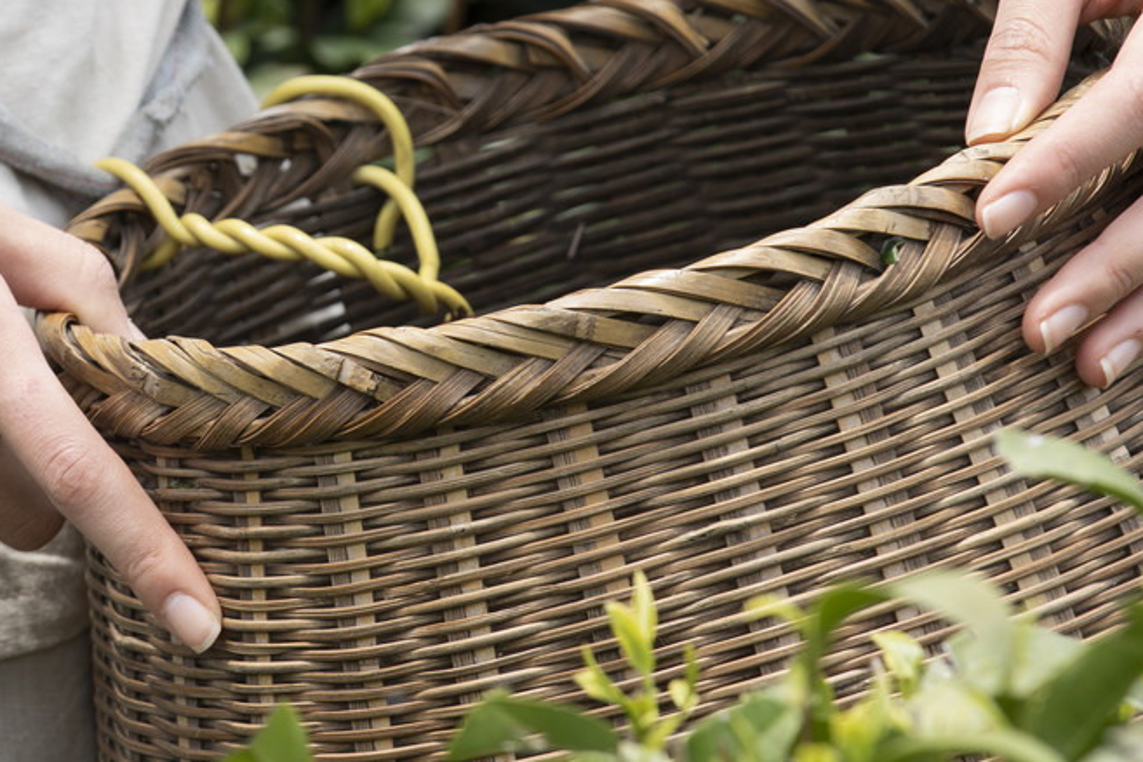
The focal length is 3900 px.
<question>camera distance: the surface at (554, 249) less than the basket rim near (601, 315)? Yes or no?</question>
<answer>no</answer>
<question>Estimate depth: the yellow cord on basket near (319, 242). [centimetres] Round it.</question>
<answer>93 centimetres</answer>
<question>Need depth of the wicker basket near (616, 380) from the camera. [centimetres] Round it.</question>
<answer>83 centimetres</answer>
